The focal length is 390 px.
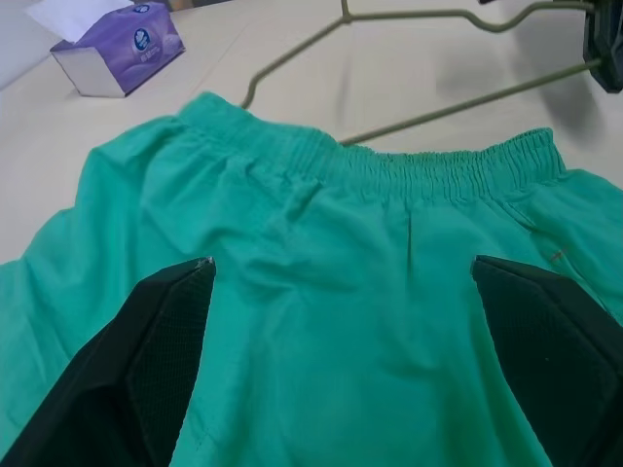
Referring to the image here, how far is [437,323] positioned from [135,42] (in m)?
0.48

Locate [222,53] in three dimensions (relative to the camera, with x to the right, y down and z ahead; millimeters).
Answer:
(-115, -235, 487)

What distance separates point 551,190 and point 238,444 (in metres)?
0.19

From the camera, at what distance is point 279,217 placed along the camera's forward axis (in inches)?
7.81

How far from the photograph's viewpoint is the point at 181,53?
0.52m

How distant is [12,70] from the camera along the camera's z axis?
0.61 meters

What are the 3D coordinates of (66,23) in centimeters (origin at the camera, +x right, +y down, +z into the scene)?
(-28.7, -24.9, 44.0)

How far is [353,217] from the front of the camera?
0.632 feet

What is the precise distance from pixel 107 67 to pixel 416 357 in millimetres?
470

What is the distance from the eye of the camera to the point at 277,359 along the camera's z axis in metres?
0.17

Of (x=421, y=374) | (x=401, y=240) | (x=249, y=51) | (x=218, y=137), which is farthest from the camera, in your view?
(x=249, y=51)

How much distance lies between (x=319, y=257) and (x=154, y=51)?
43.6 centimetres

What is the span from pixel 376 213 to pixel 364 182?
0.072 feet

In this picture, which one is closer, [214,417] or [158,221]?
[214,417]

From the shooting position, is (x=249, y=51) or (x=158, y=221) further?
(x=249, y=51)

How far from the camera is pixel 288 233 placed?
0.20 metres

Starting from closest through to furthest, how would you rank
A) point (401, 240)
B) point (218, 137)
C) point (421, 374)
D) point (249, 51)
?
point (421, 374) < point (401, 240) < point (218, 137) < point (249, 51)

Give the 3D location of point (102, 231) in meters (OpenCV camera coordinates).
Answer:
(-0.119, -0.003, 0.215)

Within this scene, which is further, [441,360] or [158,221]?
[158,221]

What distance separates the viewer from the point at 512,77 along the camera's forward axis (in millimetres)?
293

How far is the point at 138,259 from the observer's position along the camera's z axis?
0.21 m

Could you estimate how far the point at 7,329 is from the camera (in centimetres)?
19.7

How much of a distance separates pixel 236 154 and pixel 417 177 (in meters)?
0.10
